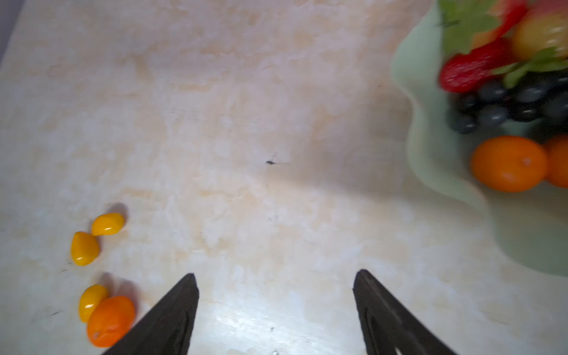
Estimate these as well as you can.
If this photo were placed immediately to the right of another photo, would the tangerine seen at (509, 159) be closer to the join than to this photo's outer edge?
No.
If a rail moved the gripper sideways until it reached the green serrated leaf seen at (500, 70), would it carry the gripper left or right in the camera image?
Right.
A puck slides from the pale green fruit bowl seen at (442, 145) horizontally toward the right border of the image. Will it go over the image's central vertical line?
No.
